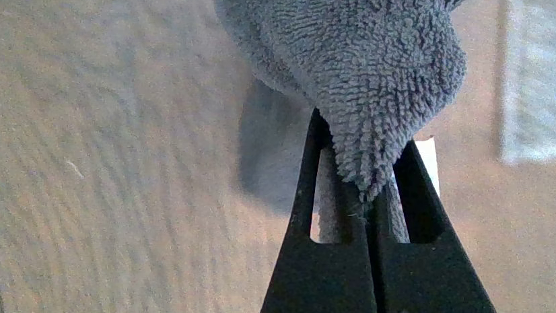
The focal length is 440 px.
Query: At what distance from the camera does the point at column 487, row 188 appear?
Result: About 36.5 cm.
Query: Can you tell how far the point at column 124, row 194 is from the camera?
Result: About 34.3 cm.
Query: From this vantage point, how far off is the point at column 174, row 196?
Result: About 34.5 cm.
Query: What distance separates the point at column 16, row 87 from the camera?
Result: About 31.7 cm.
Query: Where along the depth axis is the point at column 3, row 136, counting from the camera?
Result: About 32.6 cm.
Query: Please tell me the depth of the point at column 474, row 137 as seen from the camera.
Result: About 35.0 cm.
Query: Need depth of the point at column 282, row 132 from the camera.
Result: About 33.7 cm.
